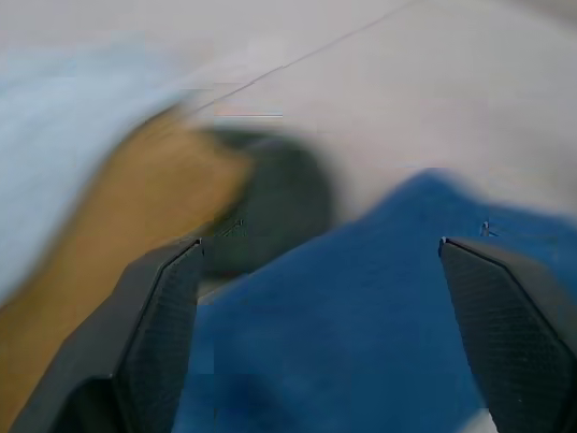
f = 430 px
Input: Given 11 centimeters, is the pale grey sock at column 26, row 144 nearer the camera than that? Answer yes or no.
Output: No
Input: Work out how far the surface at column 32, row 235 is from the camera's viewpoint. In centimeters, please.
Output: Roughly 14.9 centimeters
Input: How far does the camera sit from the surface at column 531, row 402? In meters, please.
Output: Roughly 0.067 meters
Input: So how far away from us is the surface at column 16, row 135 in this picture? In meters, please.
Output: Roughly 0.192 meters
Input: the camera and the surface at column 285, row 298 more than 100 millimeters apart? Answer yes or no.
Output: Yes
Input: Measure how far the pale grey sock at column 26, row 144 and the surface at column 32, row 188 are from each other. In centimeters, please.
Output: Roughly 3.5 centimeters
